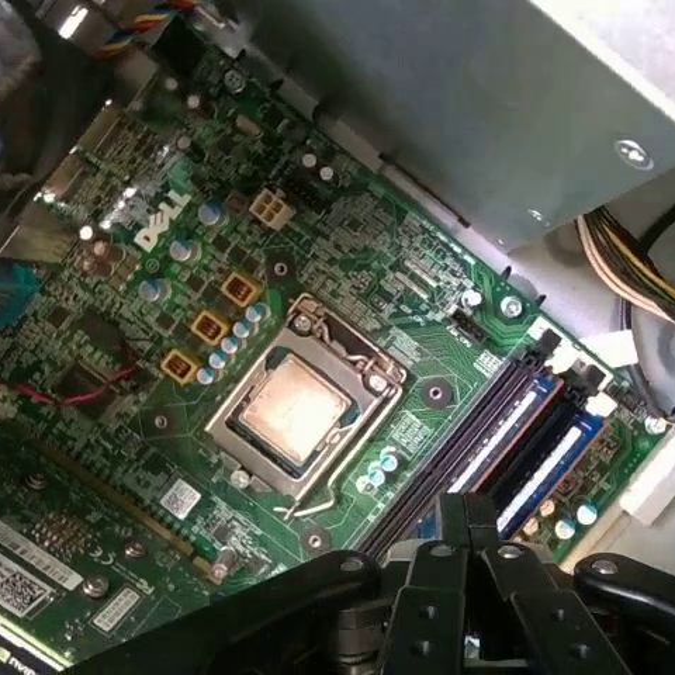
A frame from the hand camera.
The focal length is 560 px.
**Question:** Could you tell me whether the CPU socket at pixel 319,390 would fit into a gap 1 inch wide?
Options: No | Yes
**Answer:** No

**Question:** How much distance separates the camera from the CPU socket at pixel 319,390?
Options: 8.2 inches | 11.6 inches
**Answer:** 8.2 inches

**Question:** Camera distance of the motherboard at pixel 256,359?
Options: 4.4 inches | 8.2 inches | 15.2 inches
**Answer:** 8.2 inches

